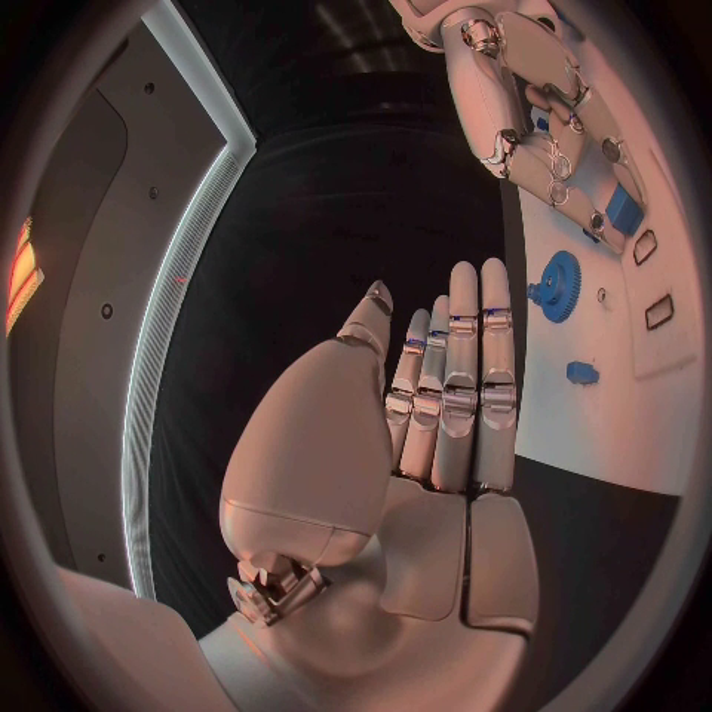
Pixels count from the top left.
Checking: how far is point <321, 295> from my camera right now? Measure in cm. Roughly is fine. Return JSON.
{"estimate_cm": 65}
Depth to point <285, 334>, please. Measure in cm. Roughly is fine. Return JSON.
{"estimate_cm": 66}
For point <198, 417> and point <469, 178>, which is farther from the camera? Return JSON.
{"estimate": "point <198, 417>"}
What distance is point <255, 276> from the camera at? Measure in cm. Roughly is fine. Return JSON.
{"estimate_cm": 73}
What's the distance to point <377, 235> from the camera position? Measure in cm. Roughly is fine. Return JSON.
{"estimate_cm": 64}
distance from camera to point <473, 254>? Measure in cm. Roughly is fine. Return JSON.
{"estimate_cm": 56}
